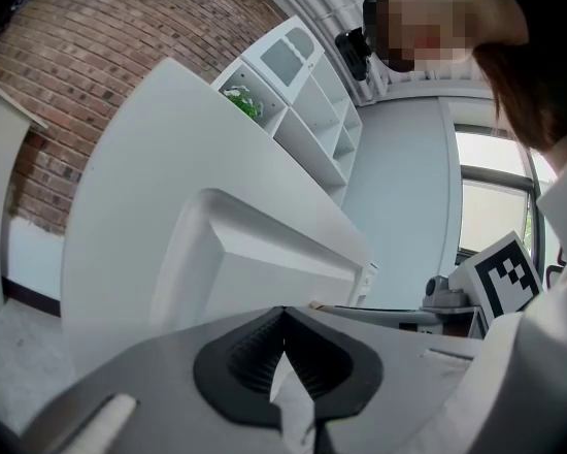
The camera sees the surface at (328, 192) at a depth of 3.9 feet.
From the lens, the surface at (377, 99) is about 5.0 feet away.
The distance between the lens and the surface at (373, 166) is 4.4 feet.
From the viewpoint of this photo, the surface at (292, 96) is 1.9 feet away.
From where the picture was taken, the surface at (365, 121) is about 5.2 feet away.
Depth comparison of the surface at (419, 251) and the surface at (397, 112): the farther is the surface at (397, 112).
